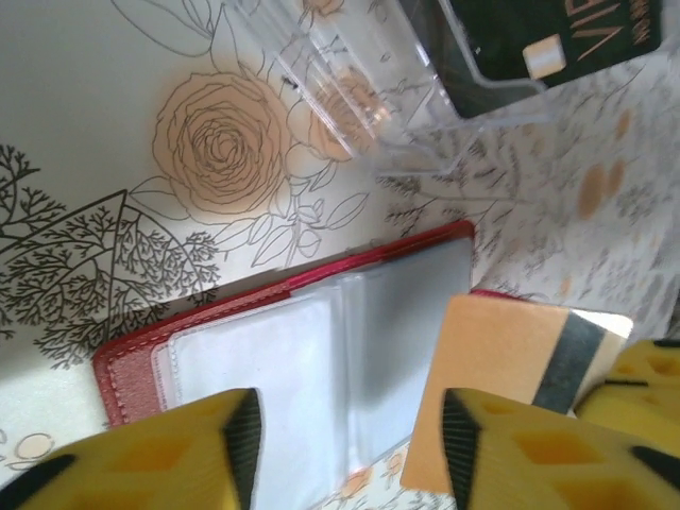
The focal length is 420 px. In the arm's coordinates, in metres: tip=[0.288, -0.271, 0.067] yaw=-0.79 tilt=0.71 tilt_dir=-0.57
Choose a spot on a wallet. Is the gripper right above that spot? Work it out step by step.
Wallet: at (334, 342)
Going straight down, the gripper lands at: (251, 332)
Error right in the picture ≈ 0.030 m
Error up in the picture ≈ -0.014 m
Picture right, in the arm's axes = (cos(yaw), sin(yaw)) = (cos(-0.79), sin(-0.79)) = (0.704, -0.710)
Picture up, in the arm's axes = (-sin(yaw), cos(yaw)) = (0.710, 0.704)
Move = error right × picture right + error up × picture up = 0.030 × (0.704, -0.710) + (-0.014) × (0.710, 0.704) = (0.011, -0.031) m
Target = tip + move = (0.288, -0.271) + (0.011, -0.031) = (0.299, -0.302) m
Distance to move = √(0.011² + (-0.031)²) = 0.033 m
Lined up (within 0.02 m)? 0.033 ≥ 0.02, so no
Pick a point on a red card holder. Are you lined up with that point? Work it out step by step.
Red card holder: at (123, 371)
Going straight down, the gripper lands at: (251, 332)
Error right in the picture ≈ -0.037 m
Error up in the picture ≈ 0.001 m
Picture right, in the arm's axes = (cos(yaw), sin(yaw)) = (cos(-0.79), sin(-0.79)) = (0.704, -0.710)
Picture up, in the arm's axes = (-sin(yaw), cos(yaw)) = (0.710, 0.704)
Move = error right × picture right + error up × picture up = -0.037 × (0.704, -0.710) + 0.001 × (0.710, 0.704) = (-0.025, 0.027) m
Target = tip + move = (0.288, -0.271) + (-0.025, 0.027) = (0.263, -0.244) m
Distance to move = √((-0.025)² + 0.027²) = 0.037 m
Lined up (within 0.02 m)? 0.037 ≥ 0.02, so no
